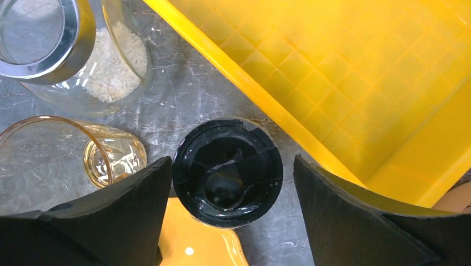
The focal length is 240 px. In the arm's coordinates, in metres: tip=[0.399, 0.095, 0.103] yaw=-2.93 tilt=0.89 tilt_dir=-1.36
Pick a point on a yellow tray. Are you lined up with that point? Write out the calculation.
Yellow tray: at (350, 67)
Spot straight below the gripper: (232, 161)
Offset right in the picture ~ 0.115 m
Offset up in the picture ~ 0.082 m
Picture right, in the arm's axes = (cos(yaw), sin(yaw)) = (cos(-2.93), sin(-2.93)) = (-0.978, -0.210)
Picture up, in the arm's axes = (-sin(yaw), cos(yaw)) = (0.210, -0.978)
Move = offset right * picture right + offset up * picture up = 0.115 * (-0.978, -0.210) + 0.082 * (0.210, -0.978) = (-0.095, -0.104) m
New position = tip + move = (0.399, 0.095) + (-0.095, -0.104) = (0.304, -0.009) m
Length of the move = sqrt((-0.095)**2 + (-0.104)**2) = 0.141 m
Lined up (within 0.02 m)? 0.141 >= 0.02, so no
